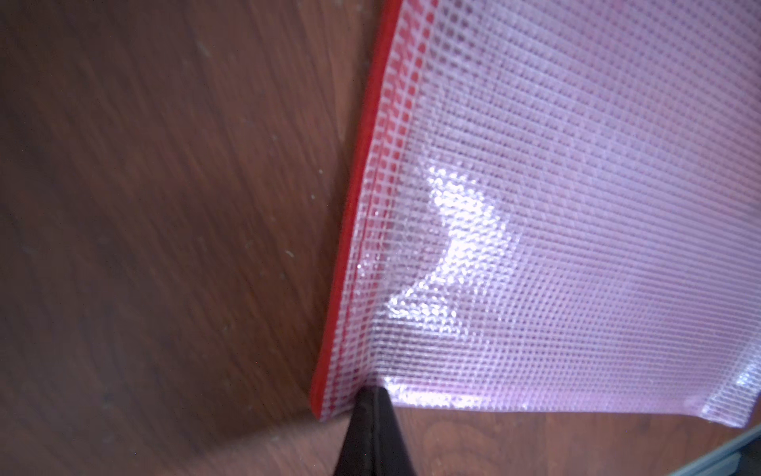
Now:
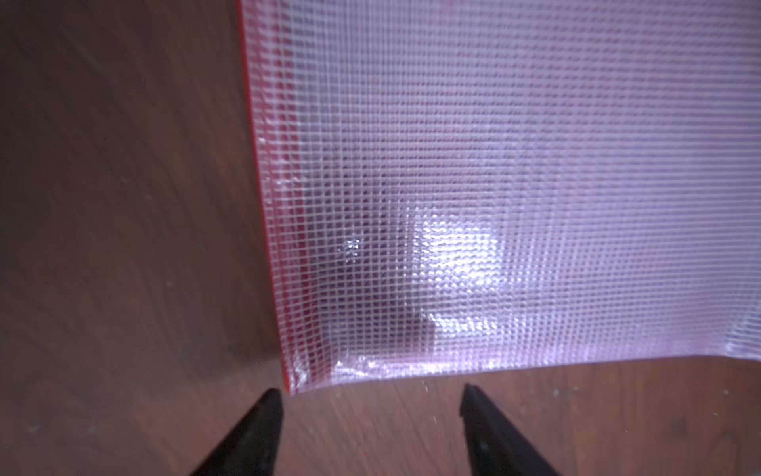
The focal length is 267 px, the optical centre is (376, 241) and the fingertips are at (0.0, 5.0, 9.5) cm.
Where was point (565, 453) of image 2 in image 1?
[537, 464]
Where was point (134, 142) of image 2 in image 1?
out of view
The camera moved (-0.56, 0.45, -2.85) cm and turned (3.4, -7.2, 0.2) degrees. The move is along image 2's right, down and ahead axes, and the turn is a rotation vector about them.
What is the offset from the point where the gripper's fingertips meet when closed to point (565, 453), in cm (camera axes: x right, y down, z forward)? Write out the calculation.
In image 1: (537, 464)
Lens distortion: small
Without the rotation = (537, 464) rotated by (-3.4, 7.2, -0.2) degrees = (599, 515)
Shift in y = 515 − 453 = 62 px
Pixels from centre = 515 − 241 = 274 px
Depth = (focal length × move down − pixels from centre × move ahead) / shift = (267 × 0.45 − 274 × (-2.85)) / 62 = (120.15 − (-780.9)) / 62 = 901.05 / 62 = 14.5 cm
Right of the camera ≈ 10.3 cm
Down from the camera ≈ 10.9 cm
Offset = (right, down, depth) − fingertips = (10.3, 10.9, 14.5) − (0.0, 5.0, 9.5) = (10.3, 5.9, 5.0) cm
Between the fingers? no
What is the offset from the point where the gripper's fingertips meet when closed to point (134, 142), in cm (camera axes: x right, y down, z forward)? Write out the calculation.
In image 1: out of view, so can't triangulate
Depth ≈ 8.8 cm
Right of the camera ≈ -8.0 cm
Down from the camera ≈ -3.1 cm
Offset = (right, down, depth) − fingertips = (-8.0, -3.1, 8.8) − (0.0, 5.0, 9.5) = (-8.0, -8.1, -0.7) cm
Between the fingers? no
